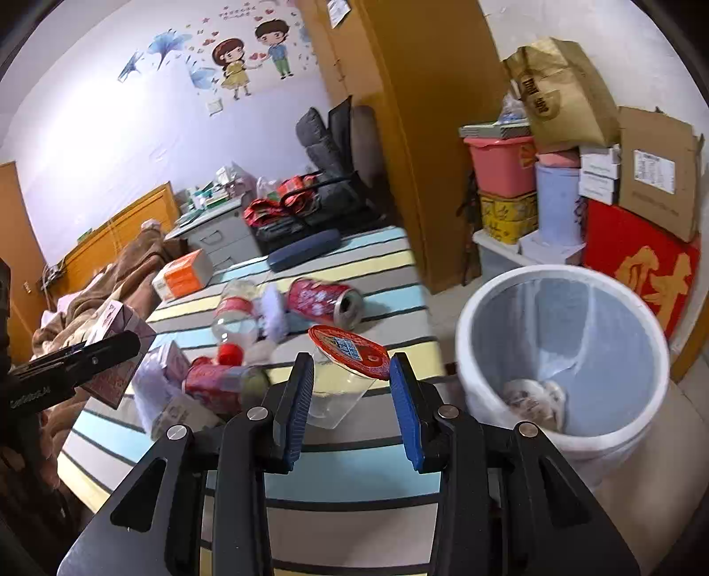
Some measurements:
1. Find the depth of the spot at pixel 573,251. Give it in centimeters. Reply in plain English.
Looking through the camera, the spot at pixel 573,251 is about 60.6 cm away.
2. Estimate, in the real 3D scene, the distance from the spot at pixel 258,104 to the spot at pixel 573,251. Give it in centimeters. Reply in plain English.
The vector from the spot at pixel 258,104 to the spot at pixel 573,251 has a length of 162.9 cm.
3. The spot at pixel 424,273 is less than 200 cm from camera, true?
yes
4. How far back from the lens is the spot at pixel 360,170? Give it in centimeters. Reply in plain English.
The depth of the spot at pixel 360,170 is 101.5 cm.
